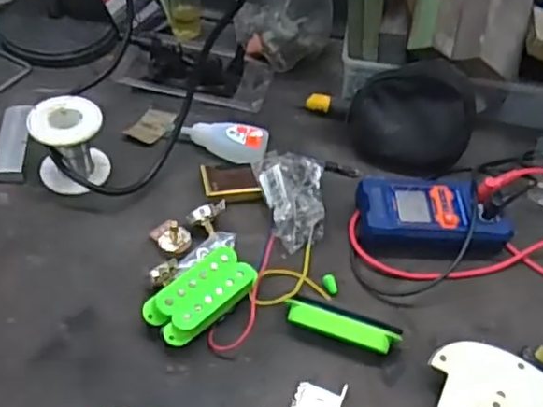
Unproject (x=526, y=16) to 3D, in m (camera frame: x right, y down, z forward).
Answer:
(0.224, -0.164, 0.570)

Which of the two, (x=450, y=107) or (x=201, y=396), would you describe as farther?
(x=450, y=107)

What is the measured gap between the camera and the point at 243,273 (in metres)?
0.431

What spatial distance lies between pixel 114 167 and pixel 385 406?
286 millimetres

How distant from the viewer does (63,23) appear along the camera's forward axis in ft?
2.013

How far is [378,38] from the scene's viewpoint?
566 millimetres

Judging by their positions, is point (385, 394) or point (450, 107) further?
point (450, 107)

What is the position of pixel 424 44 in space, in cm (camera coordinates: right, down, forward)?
(12.7, -13.2, 53.7)

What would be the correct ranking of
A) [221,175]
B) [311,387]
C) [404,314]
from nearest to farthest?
[311,387] → [404,314] → [221,175]

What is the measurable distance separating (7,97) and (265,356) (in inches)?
13.58

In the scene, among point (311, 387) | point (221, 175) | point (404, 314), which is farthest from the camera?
point (221, 175)

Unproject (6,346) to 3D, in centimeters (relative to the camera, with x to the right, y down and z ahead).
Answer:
(-17.2, 9.3, 40.0)

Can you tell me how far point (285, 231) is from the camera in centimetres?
46.7

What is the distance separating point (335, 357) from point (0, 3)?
18.53 inches

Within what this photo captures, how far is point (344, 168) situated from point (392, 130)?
5.1 cm

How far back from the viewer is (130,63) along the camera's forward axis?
598 mm

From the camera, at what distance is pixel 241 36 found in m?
0.622

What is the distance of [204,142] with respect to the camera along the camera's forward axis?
21.06 inches

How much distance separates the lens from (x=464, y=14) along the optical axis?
0.550 metres

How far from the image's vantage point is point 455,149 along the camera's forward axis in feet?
1.748

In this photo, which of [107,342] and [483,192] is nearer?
[107,342]

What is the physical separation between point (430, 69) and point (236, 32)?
19.8cm

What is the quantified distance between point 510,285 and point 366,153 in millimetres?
161
